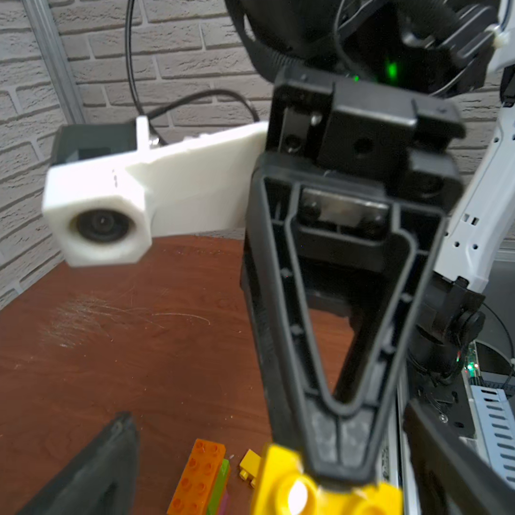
Question: So to get the orange building block at (x=197, y=480) to the small yellow lego brick at (x=287, y=494), are we moving it closer to the camera or farther from the camera?
Answer: closer

Question: Horizontally speaking, would a leftward step take the gripper away from the orange building block at (x=197, y=480)?
Answer: Nope.

Question: Going by the photo, to move the small yellow lego brick at (x=287, y=494) to where the orange building block at (x=197, y=480) is, would you go right or left?
Answer: left

Question: Quick question: up or down in the image to get the gripper away from the orange building block at (x=197, y=480)?
Answer: up

